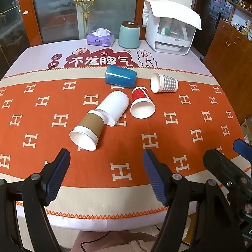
Can the hand, opened 5 cm, get around the blue cup at <120, 78>?
no
From the image, estimate how long the blue cup at <120, 78> really is. In cm, please.
10.7
Depth-wise, the brown-sleeved paper cup at <87, 130> or the checked cup at <164, 82>: which comes first?
brown-sleeved paper cup
the depth at the white cup at <114, 106>? In cm, please.
35.4
